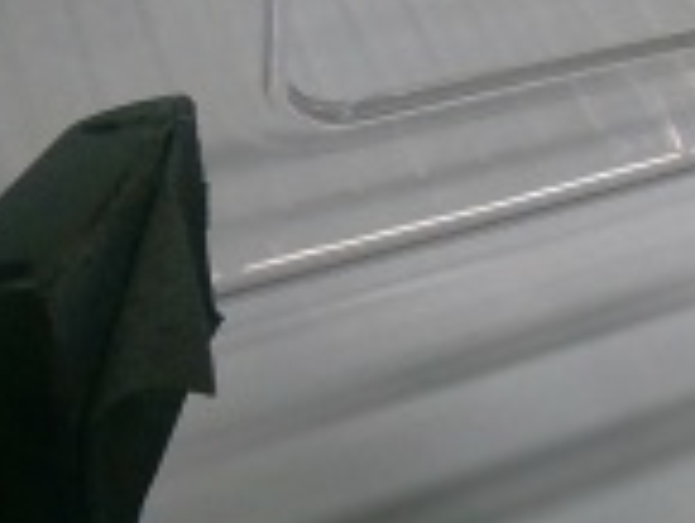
the depth at the surface at (654, 448)? Round it.
Answer:
approximately 14cm
the depth at the surface at (304, 141)? Round it.
Answer:
approximately 16cm
the depth at the surface at (323, 237)? Round it.
Answer:
approximately 16cm
the depth at the surface at (55, 275)? Round it.
Answer:
approximately 8cm
the depth at the surface at (601, 136)? Round it.
Answer:
approximately 17cm
the depth at the surface at (668, 501)? Round it.
Answer:
approximately 14cm
